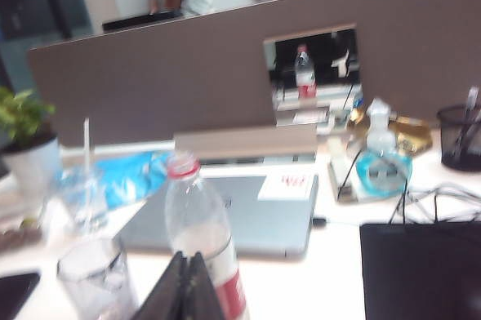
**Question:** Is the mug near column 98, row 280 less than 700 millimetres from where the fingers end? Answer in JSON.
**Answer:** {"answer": true}

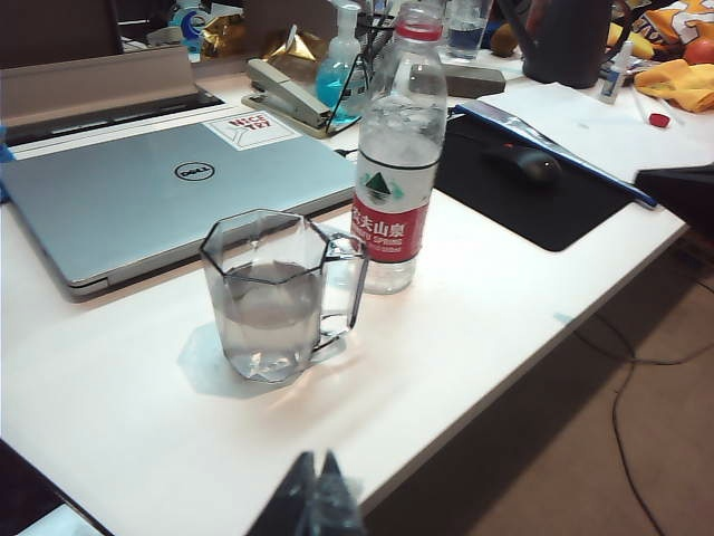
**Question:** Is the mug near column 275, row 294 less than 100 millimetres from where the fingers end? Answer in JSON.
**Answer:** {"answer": false}

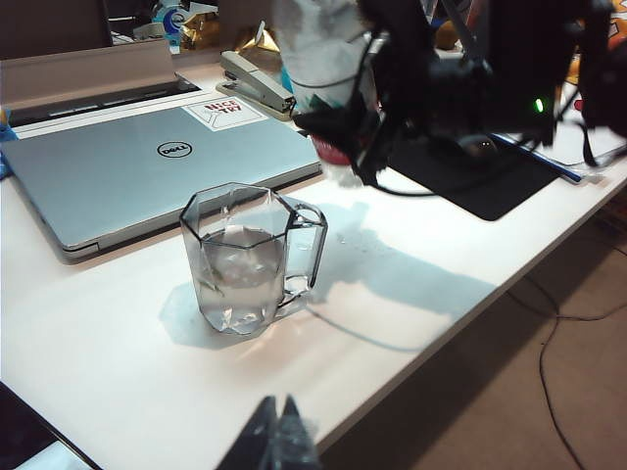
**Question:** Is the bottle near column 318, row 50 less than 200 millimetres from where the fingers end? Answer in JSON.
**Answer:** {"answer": false}

